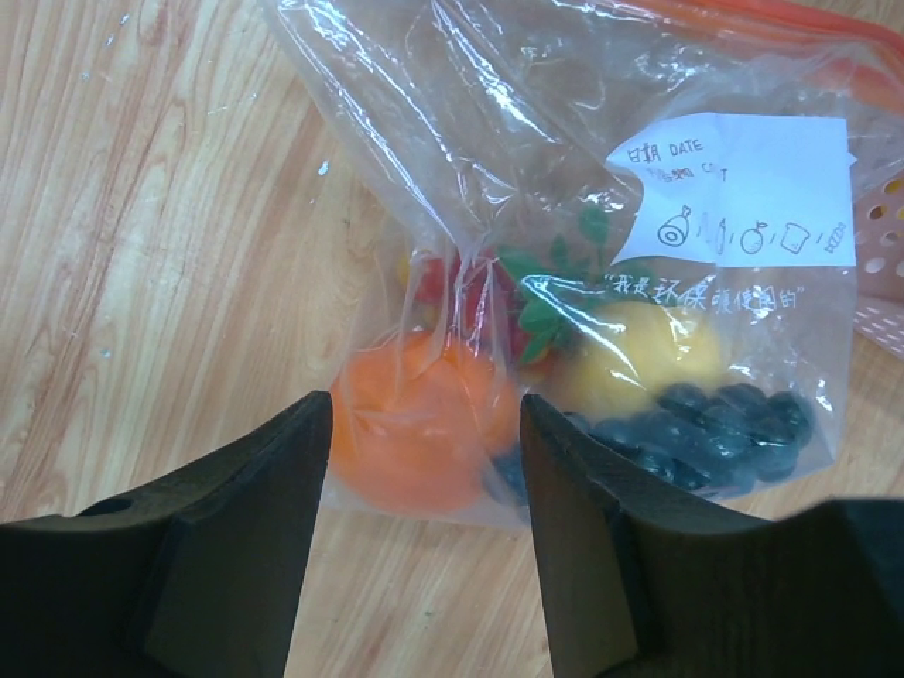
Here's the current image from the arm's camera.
> Horizontal direction for moving the yellow lemon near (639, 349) to the pink basket near (880, 211)? (left/right)
right
> Taking the orange fruit near (425, 410) as the fixed target, in which direction, right or left, must the pink basket near (880, 211) travel within the frame?
left
> Relative to the pink basket near (880, 211), is the yellow lemon closer to or farther from the camera?
closer
